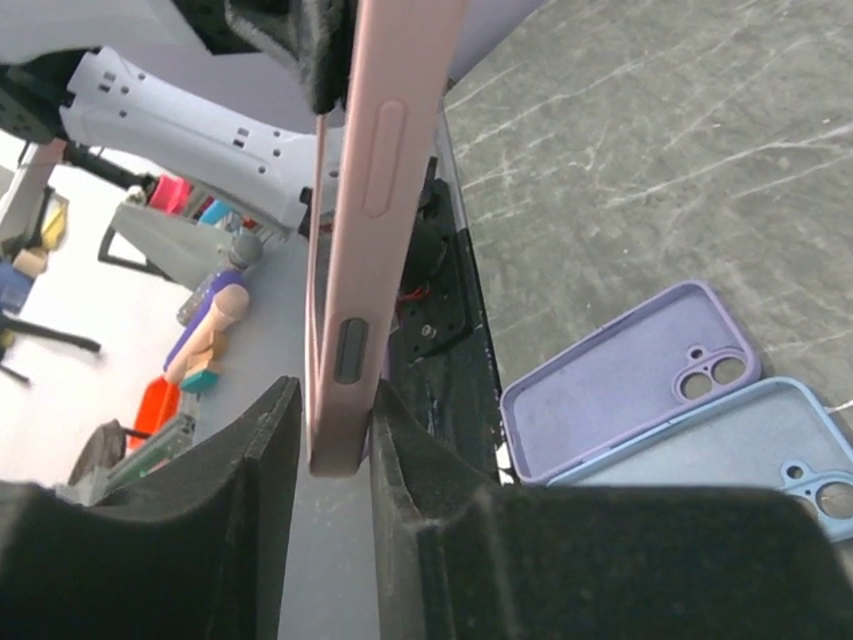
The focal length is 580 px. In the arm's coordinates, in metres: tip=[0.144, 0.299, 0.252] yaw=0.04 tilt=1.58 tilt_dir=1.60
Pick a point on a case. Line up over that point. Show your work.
Case: pixel (381, 200)
Going straight down, the gripper lands at: (720, 580)
Error right in the image ≈ 0.060 m, after correcting for the viewing angle (in raw pixels, the point is left of the landing spot)
Error up in the image ≈ -0.013 m, after correcting for the viewing angle (in raw pixels, the point is above the landing spot)
Image right, in the arm's axes = (cos(yaw), sin(yaw)) = (cos(0.04), sin(0.04)) = (0.999, 0.040)
Image up, in the arm's axes = (-sin(yaw), cos(yaw)) = (-0.040, 0.999)
Move = error right * image right + error up * image up = 0.060 * (0.999, 0.040) + (-0.013) * (-0.040, 0.999) = (0.060, -0.011) m
Goal = tip + move = (0.144, 0.299) + (0.060, -0.011) = (0.204, 0.288) m
Distance to move = sqrt(0.060^2 + (-0.011)^2) = 0.061 m
Lined up before the move (within 0.02 m)? 0.061 >= 0.02, so no
